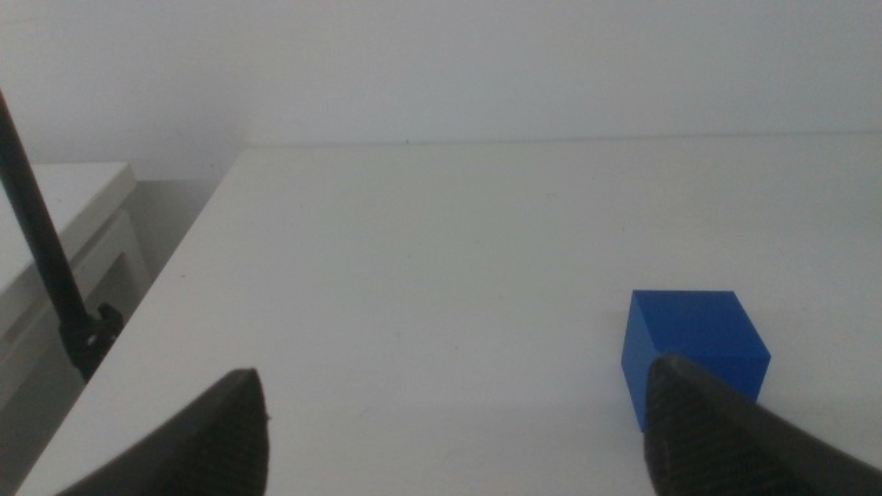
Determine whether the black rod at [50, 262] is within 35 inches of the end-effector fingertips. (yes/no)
Yes
